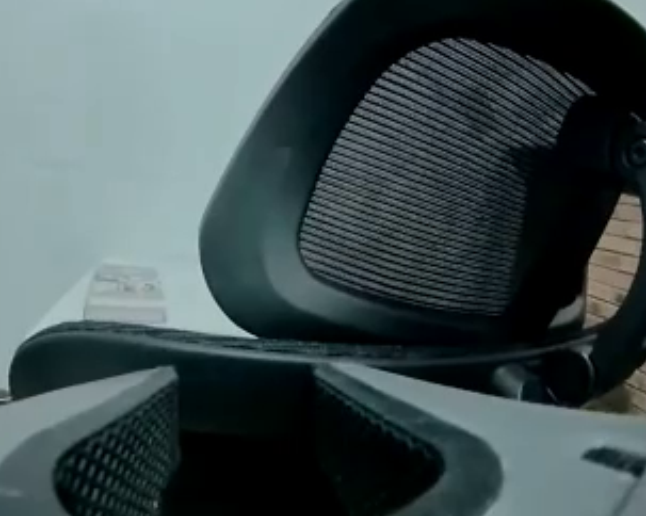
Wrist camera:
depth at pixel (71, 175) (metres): 0.847
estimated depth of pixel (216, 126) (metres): 1.012
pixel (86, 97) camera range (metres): 0.799
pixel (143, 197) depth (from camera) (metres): 0.971
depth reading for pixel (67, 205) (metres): 0.865
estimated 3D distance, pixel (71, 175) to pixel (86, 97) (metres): 0.284
